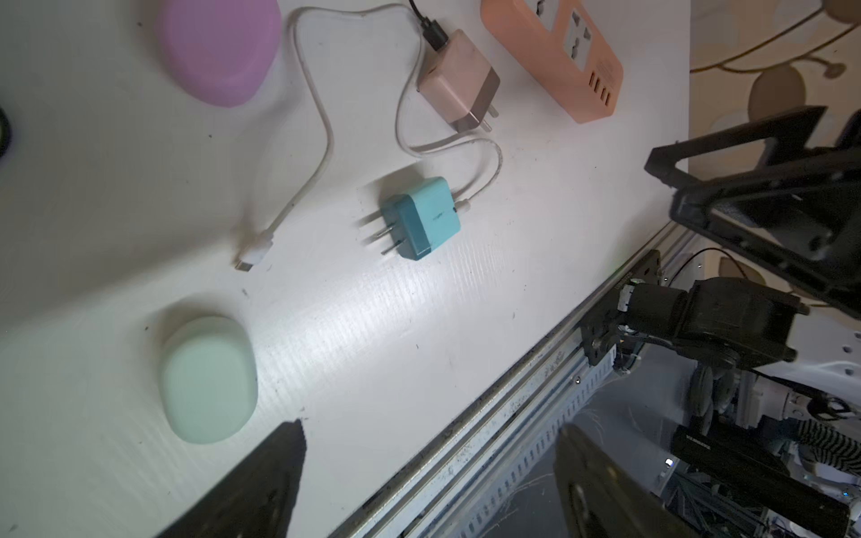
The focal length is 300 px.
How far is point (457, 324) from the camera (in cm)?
26.4
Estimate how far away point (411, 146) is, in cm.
21.6
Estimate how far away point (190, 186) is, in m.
0.152
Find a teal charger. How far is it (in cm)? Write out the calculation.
Pixel: (419, 215)
Edges: (391, 235), (454, 204)
Size in the image = √((454 - 391)² + (235 - 204)²) = 70 px
Real size ≈ 4.9 cm
Depth = focal length × real size / size in the image = 300 × 4.9 / 70 = 21.0 cm
